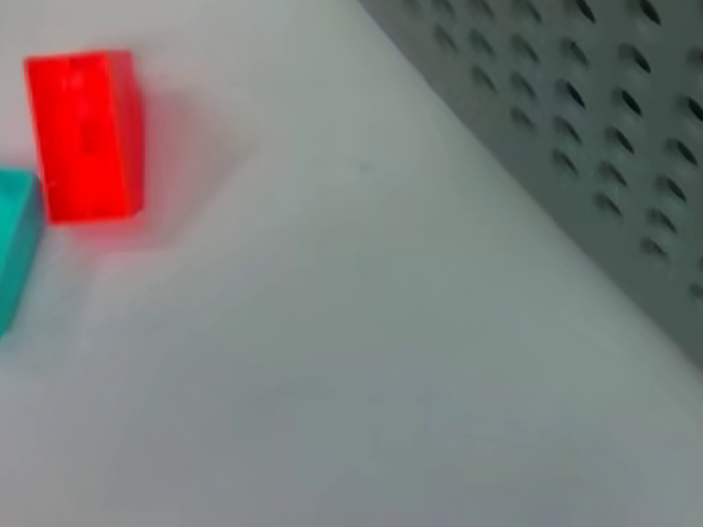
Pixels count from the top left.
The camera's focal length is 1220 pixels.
Roughly how far is the red block near (87, 132) from the spot at pixel (279, 45) in the actual scene? No need to be exact.
=> about 2in
Is the red block near (87, 132) less than 6in out from the lens?
=> no
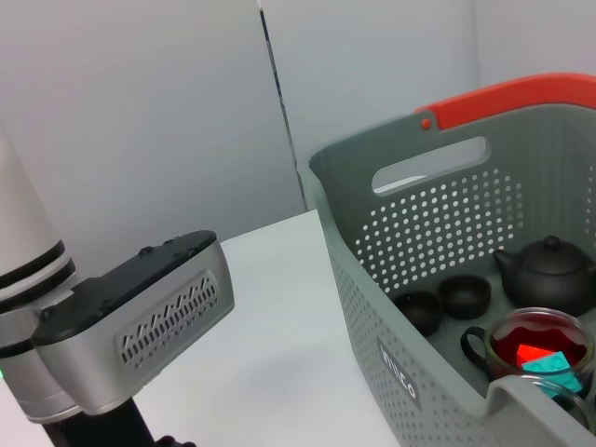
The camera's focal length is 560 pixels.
Roughly how far is the spot at pixel (186, 102) from the spot at pixel (396, 386) in the actual scene? No need to be exact.
=> about 21in
Is the spot at pixel (155, 29) less than 50in out from the lens?
=> yes
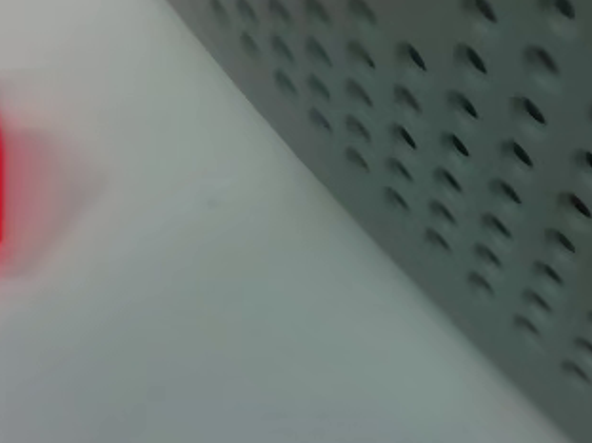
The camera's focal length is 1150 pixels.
Roughly how far is the spot at pixel (65, 354) from the spot at pixel (511, 383) in the actual scene? No need to be exact.
=> about 3in
Is the spot at pixel (65, 346) less than 5in out from the lens?
=> no
